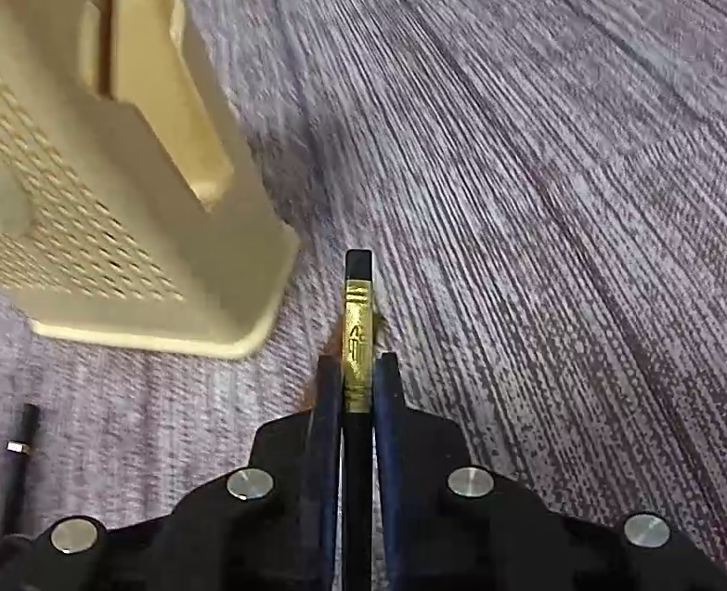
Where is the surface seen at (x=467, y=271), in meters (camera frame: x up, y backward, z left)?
(0.008, -0.199, -0.037)

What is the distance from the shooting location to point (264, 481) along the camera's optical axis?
0.266ft

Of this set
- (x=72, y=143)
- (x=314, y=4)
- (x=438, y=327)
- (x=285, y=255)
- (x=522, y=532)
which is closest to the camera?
(x=522, y=532)

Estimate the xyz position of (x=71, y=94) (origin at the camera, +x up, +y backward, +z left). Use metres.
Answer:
(0.045, -0.113, 0.068)

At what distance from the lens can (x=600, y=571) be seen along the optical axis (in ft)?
0.218

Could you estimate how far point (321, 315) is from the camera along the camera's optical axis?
20.6 cm

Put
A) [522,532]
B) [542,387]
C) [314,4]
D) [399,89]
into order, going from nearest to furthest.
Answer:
[522,532]
[542,387]
[399,89]
[314,4]

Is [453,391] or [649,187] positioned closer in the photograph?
[453,391]

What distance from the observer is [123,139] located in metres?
0.132

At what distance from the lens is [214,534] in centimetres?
7.1

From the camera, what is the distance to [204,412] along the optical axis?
0.194 metres

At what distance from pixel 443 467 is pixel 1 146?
0.440 feet

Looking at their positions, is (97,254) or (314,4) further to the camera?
(314,4)

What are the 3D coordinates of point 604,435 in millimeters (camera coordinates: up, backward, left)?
(-41, -150, -69)

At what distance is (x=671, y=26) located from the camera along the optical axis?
24.7 centimetres

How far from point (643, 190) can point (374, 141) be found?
123 millimetres

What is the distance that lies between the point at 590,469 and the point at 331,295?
11.0cm

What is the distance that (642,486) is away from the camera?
0.138m

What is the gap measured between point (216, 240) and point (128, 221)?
35mm

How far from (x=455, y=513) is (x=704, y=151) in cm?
19.1

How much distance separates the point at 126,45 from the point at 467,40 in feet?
0.694

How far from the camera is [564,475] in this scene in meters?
0.148

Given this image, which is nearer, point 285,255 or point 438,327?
point 438,327
